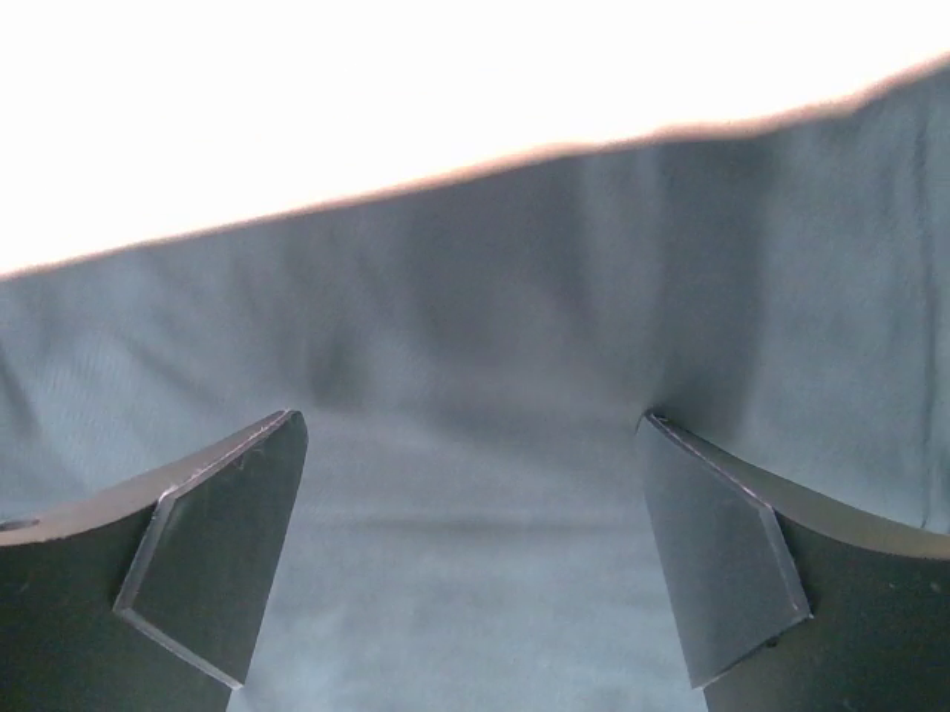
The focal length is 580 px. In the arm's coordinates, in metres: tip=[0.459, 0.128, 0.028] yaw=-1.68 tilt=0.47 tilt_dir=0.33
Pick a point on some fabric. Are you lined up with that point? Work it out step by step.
Fabric: at (472, 340)
Spot straight below the gripper: (475, 403)
Offset right in the picture ≈ -0.001 m
Offset up in the picture ≈ 0.019 m
Picture right, in the arm's axes = (cos(yaw), sin(yaw)) = (cos(-1.68), sin(-1.68)) = (-0.109, -0.994)
Picture up, in the arm's axes = (-sin(yaw), cos(yaw)) = (0.994, -0.109)
Move = offset right * picture right + offset up * picture up = -0.001 * (-0.109, -0.994) + 0.019 * (0.994, -0.109) = (0.019, -0.001) m
New position = tip + move = (0.459, 0.128) + (0.019, -0.001) = (0.478, 0.127) m
Distance to move = sqrt(0.019^2 + (-0.001)^2) = 0.019 m
Lined up (within 0.02 m)? 0.019 < 0.02, so yes
